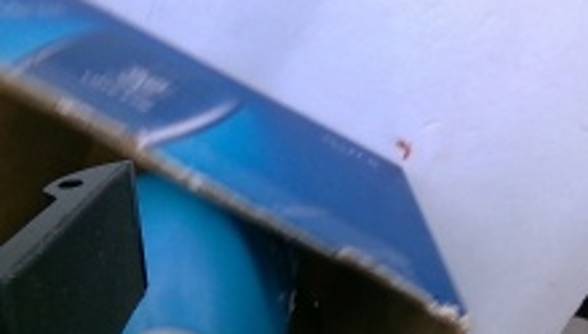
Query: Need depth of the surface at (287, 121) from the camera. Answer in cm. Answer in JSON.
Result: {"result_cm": 27.6}
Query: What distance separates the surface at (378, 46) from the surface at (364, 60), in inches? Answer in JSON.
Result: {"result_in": 0.4}
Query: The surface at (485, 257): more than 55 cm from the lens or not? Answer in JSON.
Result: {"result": false}
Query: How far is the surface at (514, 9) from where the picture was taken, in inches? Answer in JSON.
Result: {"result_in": 11.7}
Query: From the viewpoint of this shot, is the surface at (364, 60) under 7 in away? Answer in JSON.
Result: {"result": false}
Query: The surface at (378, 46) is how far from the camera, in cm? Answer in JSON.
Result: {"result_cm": 30.4}
